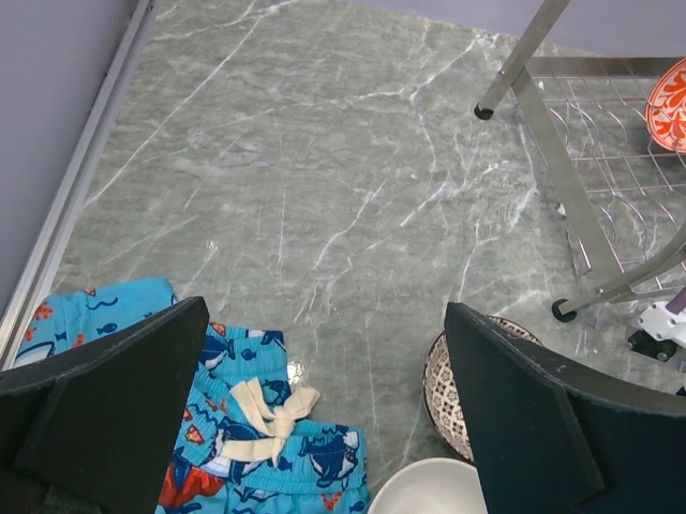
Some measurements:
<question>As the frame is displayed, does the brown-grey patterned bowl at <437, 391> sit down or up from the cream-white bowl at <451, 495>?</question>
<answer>Up.</answer>
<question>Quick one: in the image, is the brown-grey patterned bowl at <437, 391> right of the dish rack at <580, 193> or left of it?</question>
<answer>Left.</answer>
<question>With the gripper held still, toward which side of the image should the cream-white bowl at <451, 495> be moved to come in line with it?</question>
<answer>Left.</answer>
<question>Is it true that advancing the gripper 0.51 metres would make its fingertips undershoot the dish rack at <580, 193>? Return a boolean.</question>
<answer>False</answer>
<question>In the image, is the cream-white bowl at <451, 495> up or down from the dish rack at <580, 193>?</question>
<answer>Down.</answer>
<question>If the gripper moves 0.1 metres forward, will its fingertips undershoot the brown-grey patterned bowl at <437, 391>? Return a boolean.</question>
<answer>False</answer>
